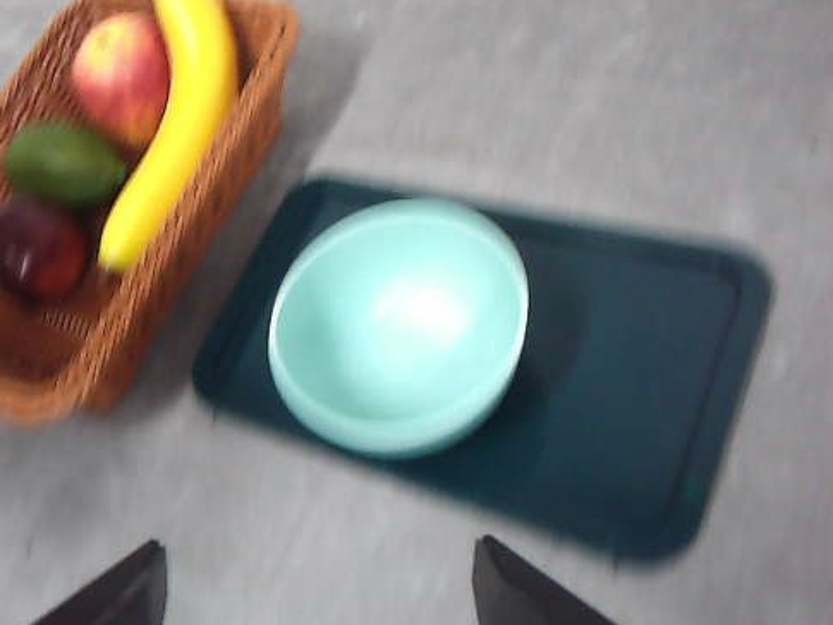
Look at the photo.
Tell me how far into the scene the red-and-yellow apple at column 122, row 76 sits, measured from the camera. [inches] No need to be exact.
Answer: Approximately 19 inches.
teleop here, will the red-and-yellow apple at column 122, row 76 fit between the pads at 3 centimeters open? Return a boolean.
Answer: False
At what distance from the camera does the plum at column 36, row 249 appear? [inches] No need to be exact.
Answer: Roughly 18 inches.
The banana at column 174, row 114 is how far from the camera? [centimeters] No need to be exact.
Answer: 47 centimeters, roughly.
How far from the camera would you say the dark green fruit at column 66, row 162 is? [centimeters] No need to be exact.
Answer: Maybe 48 centimeters.
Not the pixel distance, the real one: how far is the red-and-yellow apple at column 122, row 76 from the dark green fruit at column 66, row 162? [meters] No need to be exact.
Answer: I'd say 0.06 meters.
